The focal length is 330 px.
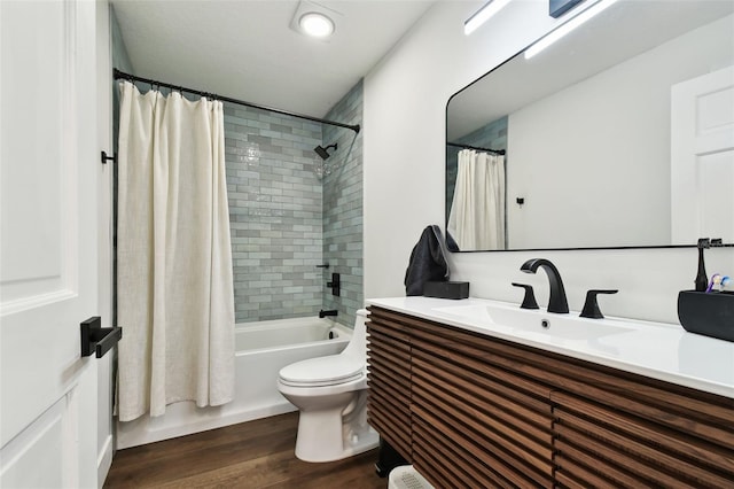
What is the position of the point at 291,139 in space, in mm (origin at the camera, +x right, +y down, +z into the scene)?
(-744, -1039, 3242)

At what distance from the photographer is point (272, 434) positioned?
2.02 meters

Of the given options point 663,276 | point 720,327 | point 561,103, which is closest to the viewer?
point 720,327

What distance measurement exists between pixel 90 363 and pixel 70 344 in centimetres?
13

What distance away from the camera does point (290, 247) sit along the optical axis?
323cm

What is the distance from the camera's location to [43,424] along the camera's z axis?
505 millimetres

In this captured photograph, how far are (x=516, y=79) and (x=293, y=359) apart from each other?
7.05ft

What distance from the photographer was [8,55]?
443 millimetres

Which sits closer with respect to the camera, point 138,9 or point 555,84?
point 555,84

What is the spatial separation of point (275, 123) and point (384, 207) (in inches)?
63.2

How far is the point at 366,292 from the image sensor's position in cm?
249

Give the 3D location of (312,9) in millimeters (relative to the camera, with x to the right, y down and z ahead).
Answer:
(-309, -1329, 1854)

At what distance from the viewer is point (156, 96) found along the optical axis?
205 cm

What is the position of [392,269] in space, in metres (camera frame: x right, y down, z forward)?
(0.17, 0.17, 2.21)

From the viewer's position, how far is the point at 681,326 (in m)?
0.89

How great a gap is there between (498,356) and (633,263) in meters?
0.57

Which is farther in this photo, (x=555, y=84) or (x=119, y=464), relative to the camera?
(x=119, y=464)

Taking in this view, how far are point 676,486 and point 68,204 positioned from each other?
1.17 meters

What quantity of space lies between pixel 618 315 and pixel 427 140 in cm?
128

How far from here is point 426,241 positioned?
1742 mm

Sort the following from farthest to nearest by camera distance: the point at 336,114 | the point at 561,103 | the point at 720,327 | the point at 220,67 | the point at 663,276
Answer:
the point at 336,114, the point at 220,67, the point at 561,103, the point at 663,276, the point at 720,327

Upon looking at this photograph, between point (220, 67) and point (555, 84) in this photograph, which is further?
point (220, 67)

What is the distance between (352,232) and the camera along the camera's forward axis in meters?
2.77
